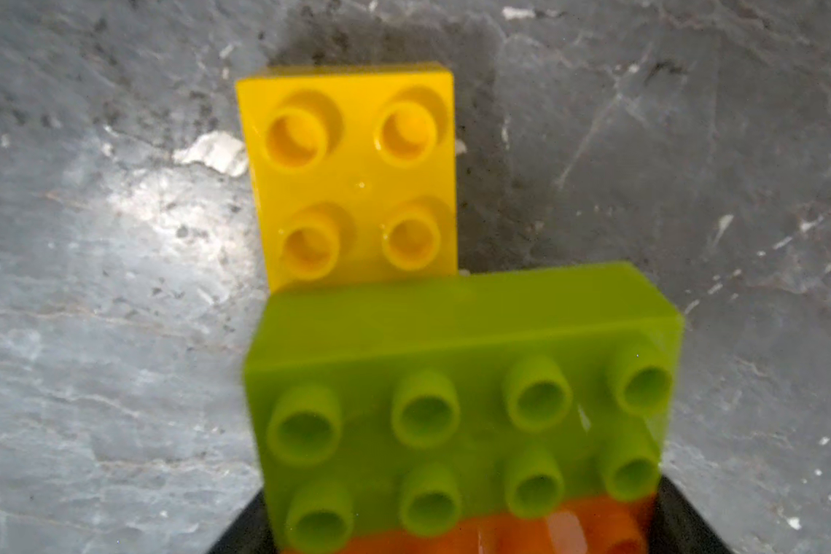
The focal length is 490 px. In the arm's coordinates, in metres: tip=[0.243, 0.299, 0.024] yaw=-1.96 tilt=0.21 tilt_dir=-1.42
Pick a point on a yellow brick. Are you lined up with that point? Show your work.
Yellow brick: pixel (351, 139)
Going straight down, the gripper lands at: (479, 498)
Error right in the picture ≈ -0.019 m
Error up in the picture ≈ 0.066 m
Picture right, in the arm's axes = (cos(yaw), sin(yaw)) = (cos(-1.96), sin(-1.96)) = (-0.379, -0.925)
Picture up, in the arm's axes = (-sin(yaw), cos(yaw)) = (0.925, -0.379)
Move = error right × picture right + error up × picture up = -0.019 × (-0.379, -0.925) + 0.066 × (0.925, -0.379) = (0.068, -0.007) m
Goal = tip + move = (0.243, 0.299) + (0.068, -0.007) = (0.311, 0.292) m
Length of the move = √(0.068² + (-0.007)²) = 0.068 m
Lined up (within 0.02 m)? 0.068 ≥ 0.02, so no
